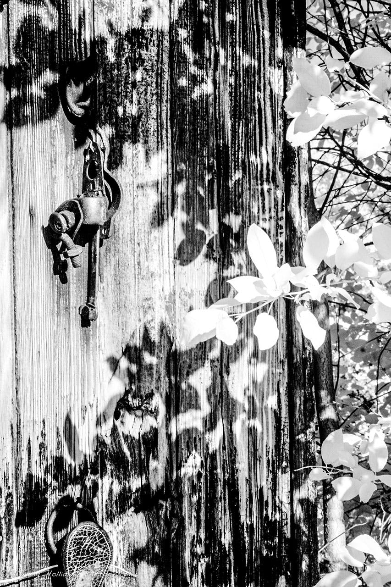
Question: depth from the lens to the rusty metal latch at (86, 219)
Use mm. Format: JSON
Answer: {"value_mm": 673}

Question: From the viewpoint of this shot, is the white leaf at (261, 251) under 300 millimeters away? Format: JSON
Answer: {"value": false}

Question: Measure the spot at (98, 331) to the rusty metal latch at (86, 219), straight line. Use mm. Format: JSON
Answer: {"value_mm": 121}

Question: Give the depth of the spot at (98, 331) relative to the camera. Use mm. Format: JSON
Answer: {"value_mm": 697}

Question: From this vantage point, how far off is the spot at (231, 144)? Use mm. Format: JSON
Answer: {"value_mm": 737}

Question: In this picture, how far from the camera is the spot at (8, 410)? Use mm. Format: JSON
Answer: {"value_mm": 677}

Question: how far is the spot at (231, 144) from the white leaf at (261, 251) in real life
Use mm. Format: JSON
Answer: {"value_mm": 192}

